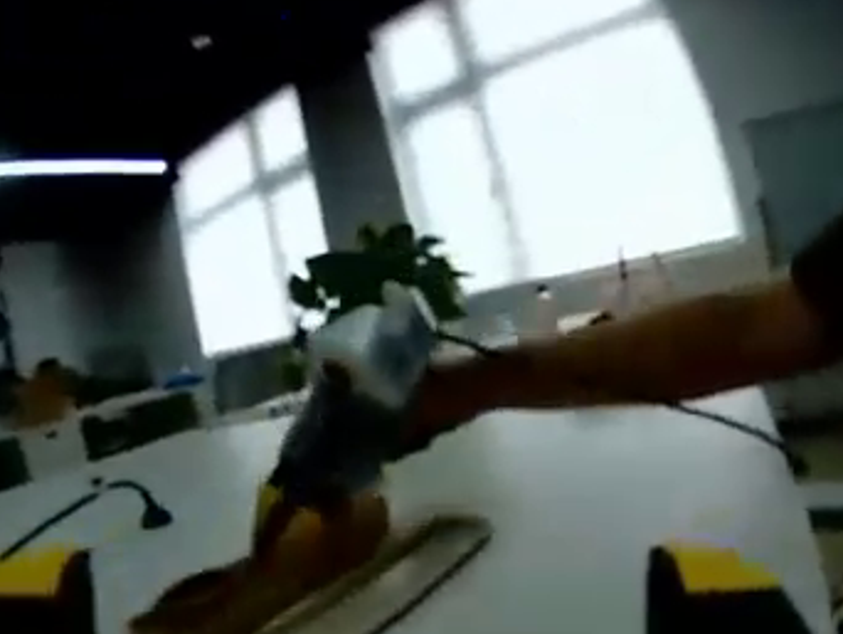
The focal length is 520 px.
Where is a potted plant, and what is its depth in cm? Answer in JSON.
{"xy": [373, 267], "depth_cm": 105.8}
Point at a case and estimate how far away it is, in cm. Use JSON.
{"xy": [356, 605], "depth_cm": 29.1}
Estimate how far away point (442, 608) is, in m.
0.27
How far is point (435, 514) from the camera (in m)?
0.42
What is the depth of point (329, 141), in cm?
317.4
